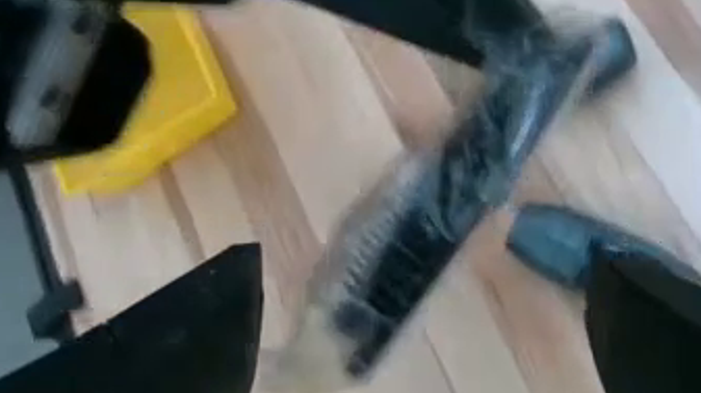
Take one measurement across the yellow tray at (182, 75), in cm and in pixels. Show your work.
Physical size ~ 15.0 cm
Edge pixels: (123, 188), (196, 20)
Size in the image = sqrt((196 - 123)**2 + (188 - 20)**2) = 183 px
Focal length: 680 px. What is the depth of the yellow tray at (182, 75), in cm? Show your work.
Distance from the camera = focal length * physical size / size in the image = 680 * 15.0 / 183 = 55.7 cm
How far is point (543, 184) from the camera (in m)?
0.436
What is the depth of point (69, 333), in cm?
56.5
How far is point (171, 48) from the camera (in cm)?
57.0
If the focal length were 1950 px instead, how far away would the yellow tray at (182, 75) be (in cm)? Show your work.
Distance from the camera = focal length * physical size / size in the image = 1950 * 15.0 / 183 = 159.8 cm
